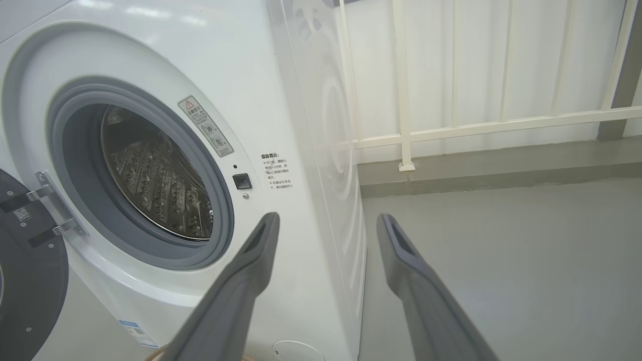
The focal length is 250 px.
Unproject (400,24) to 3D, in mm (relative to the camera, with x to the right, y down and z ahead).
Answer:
(279, -540, 837)

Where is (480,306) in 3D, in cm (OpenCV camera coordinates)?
(37.4, 29.2, 56.3)

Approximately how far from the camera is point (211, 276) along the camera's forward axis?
0.44 m

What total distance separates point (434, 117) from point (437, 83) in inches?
5.17

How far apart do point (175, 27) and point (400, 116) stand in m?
0.89

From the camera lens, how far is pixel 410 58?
3.035 feet

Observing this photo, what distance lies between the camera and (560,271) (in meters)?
0.59

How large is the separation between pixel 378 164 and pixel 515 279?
69.9 centimetres

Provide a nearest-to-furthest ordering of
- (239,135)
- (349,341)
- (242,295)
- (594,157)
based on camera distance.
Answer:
(242,295) → (239,135) → (349,341) → (594,157)

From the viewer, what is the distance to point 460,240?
76.5 cm

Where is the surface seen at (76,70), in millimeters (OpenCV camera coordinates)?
(-311, -142, 301)

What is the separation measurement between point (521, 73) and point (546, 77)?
0.09 meters

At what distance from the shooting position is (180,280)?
466mm

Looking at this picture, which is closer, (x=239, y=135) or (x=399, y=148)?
(x=239, y=135)

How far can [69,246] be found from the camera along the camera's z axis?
0.46m

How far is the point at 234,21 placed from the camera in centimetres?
22.5

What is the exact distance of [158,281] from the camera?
48.2 cm

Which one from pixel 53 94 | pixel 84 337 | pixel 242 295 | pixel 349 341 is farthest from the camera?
pixel 84 337

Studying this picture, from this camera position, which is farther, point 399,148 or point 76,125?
point 399,148

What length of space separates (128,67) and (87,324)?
3.053 ft

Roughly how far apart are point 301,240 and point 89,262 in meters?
0.47

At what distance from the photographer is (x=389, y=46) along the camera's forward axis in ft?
2.98

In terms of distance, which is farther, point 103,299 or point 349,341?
point 103,299
